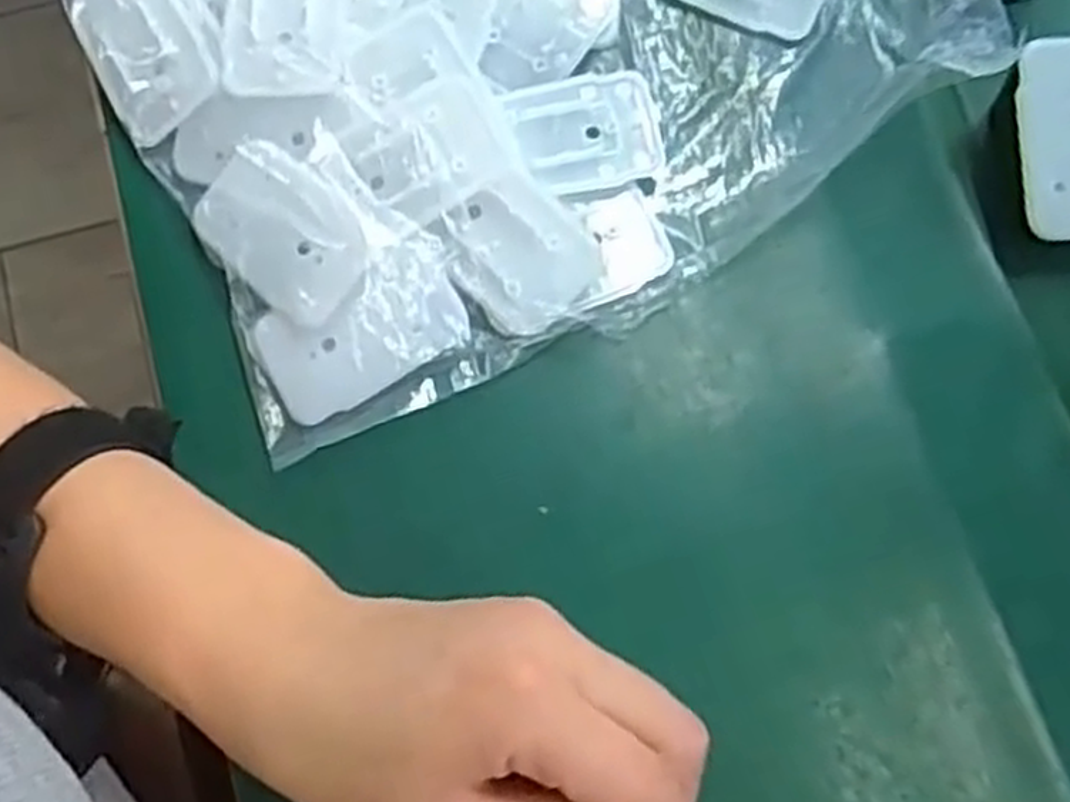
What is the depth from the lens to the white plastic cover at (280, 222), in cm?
38.3
